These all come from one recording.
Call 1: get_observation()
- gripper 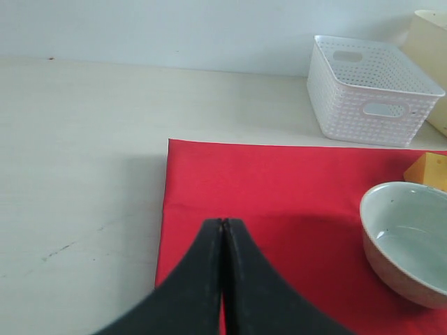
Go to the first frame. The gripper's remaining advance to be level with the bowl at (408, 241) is 0.177 meters.
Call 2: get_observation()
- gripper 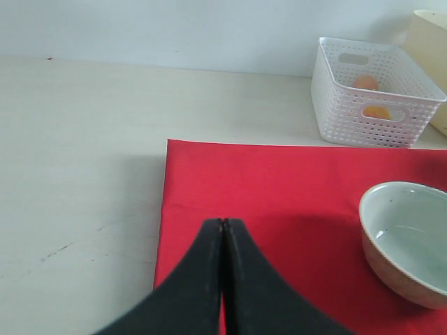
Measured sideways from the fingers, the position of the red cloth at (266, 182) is 0.048 meters right.
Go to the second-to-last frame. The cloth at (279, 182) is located 0.272 meters from the end effector's fingertips.
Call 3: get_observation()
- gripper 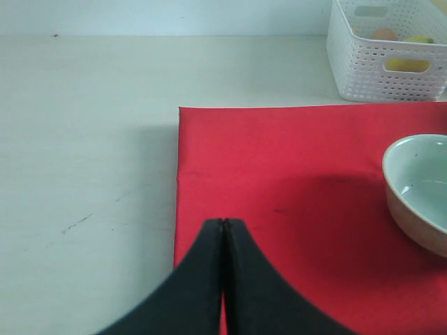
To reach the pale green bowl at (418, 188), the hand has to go right.
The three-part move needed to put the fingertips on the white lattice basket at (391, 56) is 0.204 meters right, 0.032 meters up and 0.335 meters forward.
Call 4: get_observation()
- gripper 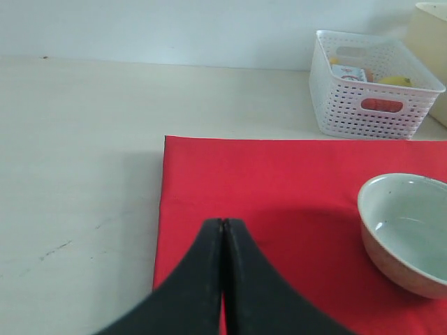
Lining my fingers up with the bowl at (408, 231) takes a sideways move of 0.182 meters right.
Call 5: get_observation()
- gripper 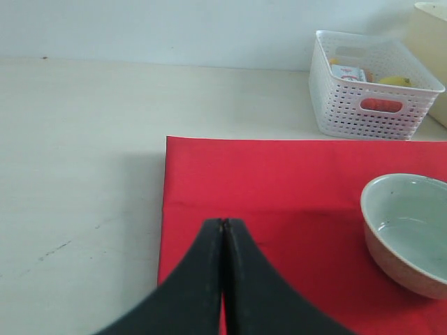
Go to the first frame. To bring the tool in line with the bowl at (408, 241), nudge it right.
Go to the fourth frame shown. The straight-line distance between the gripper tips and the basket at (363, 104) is 0.396 meters.
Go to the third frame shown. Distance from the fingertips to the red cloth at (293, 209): 0.203 meters.
